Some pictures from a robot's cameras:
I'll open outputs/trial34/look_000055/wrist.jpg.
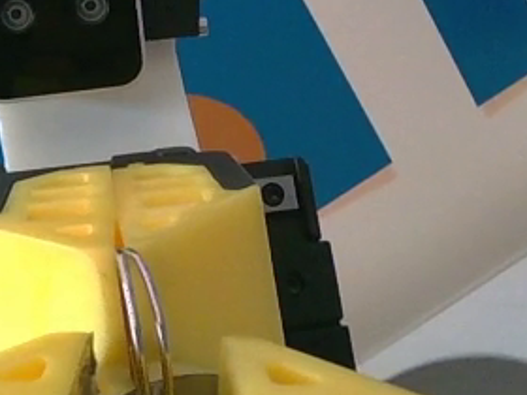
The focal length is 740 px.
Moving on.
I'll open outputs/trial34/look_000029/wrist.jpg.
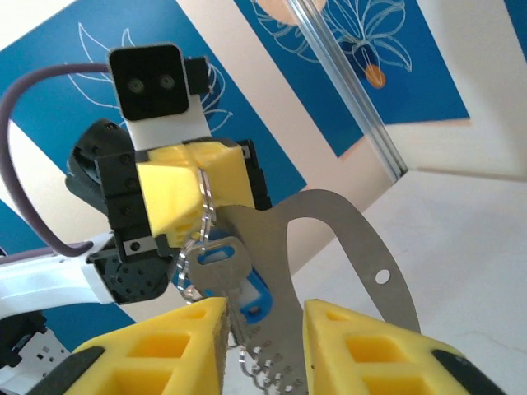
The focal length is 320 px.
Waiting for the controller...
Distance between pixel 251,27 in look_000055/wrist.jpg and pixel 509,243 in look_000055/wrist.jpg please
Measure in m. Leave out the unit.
0.375

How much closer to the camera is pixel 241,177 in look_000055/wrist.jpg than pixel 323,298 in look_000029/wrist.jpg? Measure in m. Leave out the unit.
0.521

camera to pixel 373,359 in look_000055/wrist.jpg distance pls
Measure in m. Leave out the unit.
0.762

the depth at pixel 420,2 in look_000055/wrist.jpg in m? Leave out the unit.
0.761

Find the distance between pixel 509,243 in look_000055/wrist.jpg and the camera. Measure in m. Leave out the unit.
0.860

